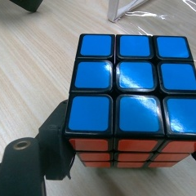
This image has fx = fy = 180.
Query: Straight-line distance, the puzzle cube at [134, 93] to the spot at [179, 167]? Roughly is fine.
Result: ~8 centimetres
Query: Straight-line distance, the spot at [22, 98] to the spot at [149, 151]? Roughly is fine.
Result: ~12 centimetres
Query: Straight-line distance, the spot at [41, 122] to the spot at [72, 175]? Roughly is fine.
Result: ~5 centimetres
